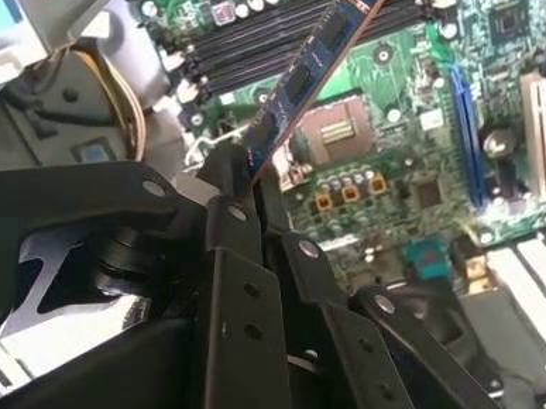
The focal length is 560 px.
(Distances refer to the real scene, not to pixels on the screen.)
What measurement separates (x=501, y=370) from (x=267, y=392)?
0.958 feet

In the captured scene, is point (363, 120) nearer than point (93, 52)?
No

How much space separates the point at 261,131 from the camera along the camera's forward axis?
149 mm

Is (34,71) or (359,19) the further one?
(34,71)

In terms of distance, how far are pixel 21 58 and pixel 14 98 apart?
0.596ft

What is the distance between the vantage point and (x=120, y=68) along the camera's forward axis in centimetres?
33.6

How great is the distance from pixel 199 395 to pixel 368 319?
0.043 m

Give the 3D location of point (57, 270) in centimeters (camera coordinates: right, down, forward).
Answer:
(-3.7, 1.1, 9.3)

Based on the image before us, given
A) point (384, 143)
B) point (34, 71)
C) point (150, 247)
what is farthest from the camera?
point (384, 143)

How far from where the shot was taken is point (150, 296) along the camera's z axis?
0.109 meters

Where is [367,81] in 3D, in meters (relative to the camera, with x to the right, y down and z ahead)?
(0.057, -0.075, 0.344)

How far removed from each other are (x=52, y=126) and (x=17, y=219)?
0.296 m

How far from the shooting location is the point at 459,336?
1.056ft

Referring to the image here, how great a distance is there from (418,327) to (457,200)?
11.66 inches

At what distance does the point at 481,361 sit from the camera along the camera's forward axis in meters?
0.302

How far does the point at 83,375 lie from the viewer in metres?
0.068

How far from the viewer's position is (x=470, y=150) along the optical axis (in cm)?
36.5

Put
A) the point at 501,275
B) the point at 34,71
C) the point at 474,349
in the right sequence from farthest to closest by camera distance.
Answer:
the point at 501,275 → the point at 34,71 → the point at 474,349

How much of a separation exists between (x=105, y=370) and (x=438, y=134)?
1.077ft

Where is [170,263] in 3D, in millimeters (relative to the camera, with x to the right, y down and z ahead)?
(-21, 12, 110)

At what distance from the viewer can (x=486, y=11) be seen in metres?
0.328

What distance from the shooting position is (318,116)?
35.1 cm

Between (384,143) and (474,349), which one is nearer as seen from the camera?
(474,349)
